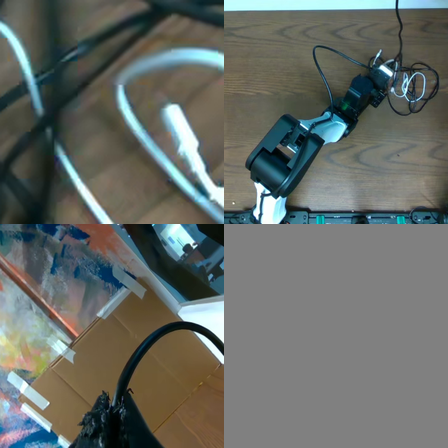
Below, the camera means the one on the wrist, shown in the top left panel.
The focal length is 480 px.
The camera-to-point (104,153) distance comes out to 217 millimeters.
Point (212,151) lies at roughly 222 millimeters from the camera.
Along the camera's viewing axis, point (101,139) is 221 millimeters out.
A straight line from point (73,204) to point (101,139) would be 34 millimeters long.
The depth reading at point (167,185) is 211 millimeters.
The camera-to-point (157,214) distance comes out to 202 millimeters.
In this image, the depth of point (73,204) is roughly 201 millimeters.
